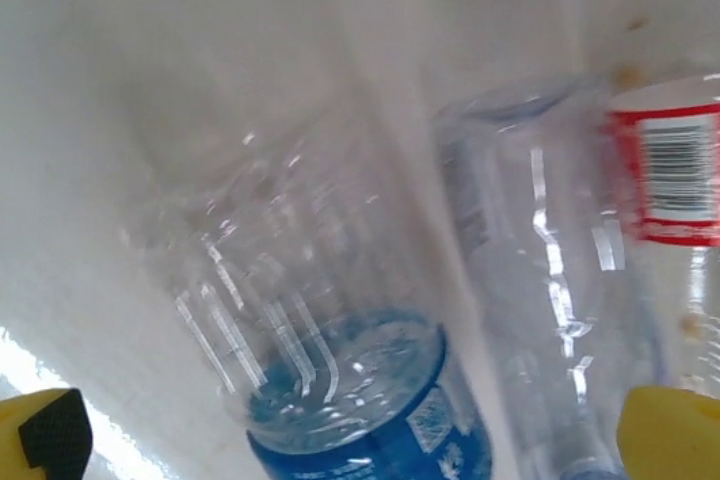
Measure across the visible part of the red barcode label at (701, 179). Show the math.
Physical size ≈ 4.4 cm
Opposite edges: (694, 108), (708, 245)
Size in pixels = √((708 − 694)² + (245 − 108)²) = 138 px
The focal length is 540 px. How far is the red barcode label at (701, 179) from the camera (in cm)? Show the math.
Distance from the camera = focal length × physical size ÷ size in pixels = 540 × 4.4 ÷ 138 = 17.2 cm
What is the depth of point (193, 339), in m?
0.171
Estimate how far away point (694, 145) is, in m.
0.162
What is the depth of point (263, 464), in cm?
14.5
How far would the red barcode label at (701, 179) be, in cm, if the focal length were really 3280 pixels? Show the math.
Distance from the camera = focal length × physical size ÷ size in pixels = 3280 × 4.4 ÷ 138 = 104.6 cm
